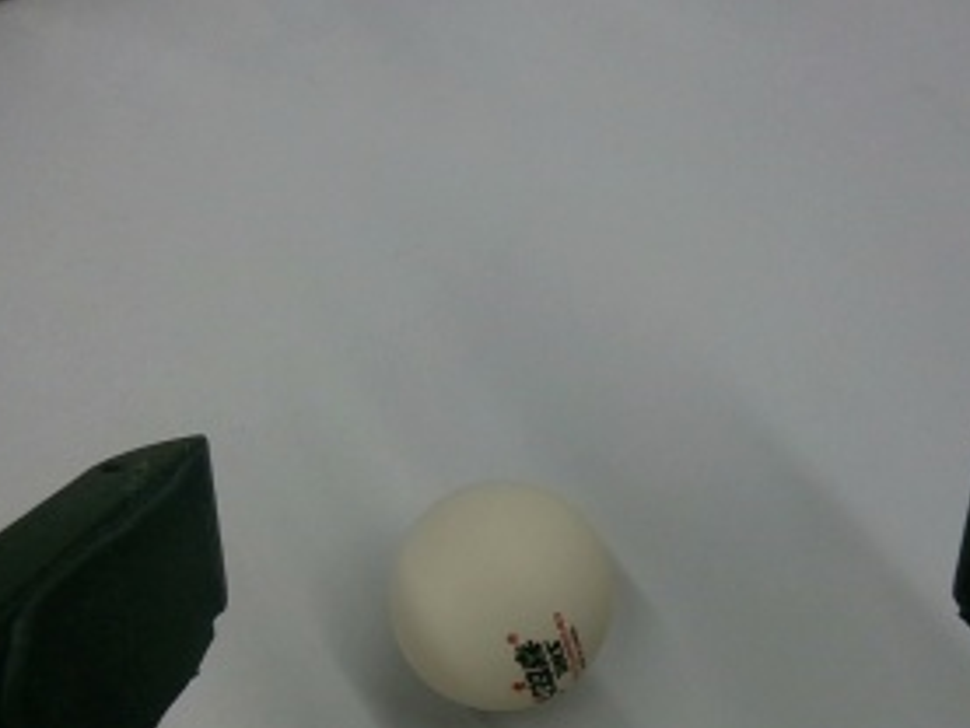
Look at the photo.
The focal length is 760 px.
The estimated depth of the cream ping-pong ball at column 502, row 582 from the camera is 11.8 cm.
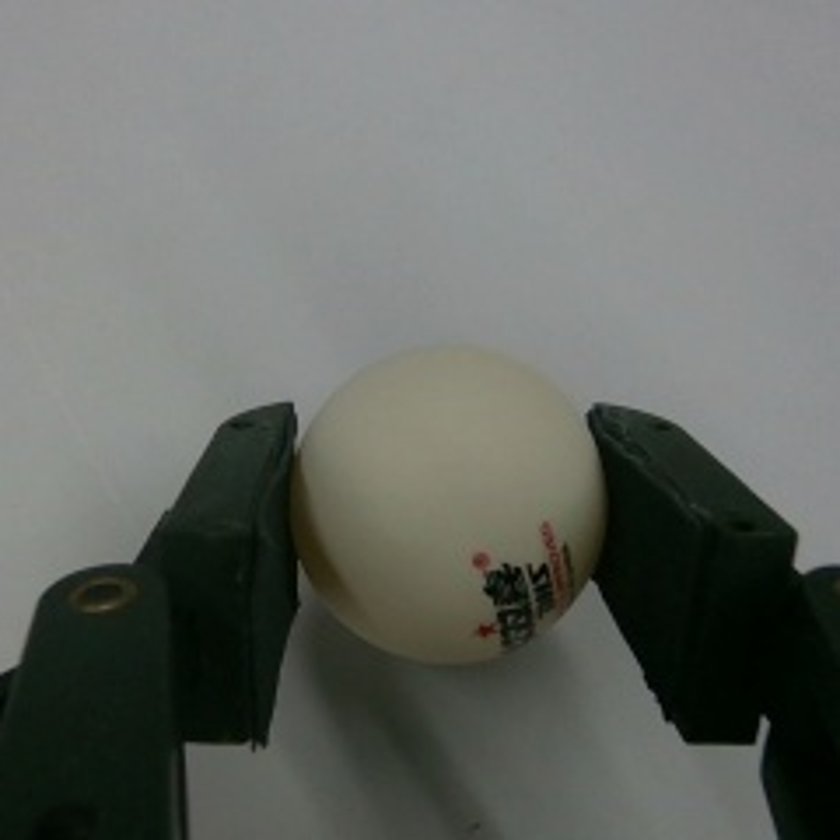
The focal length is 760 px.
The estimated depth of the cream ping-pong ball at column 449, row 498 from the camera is 6.8 cm.
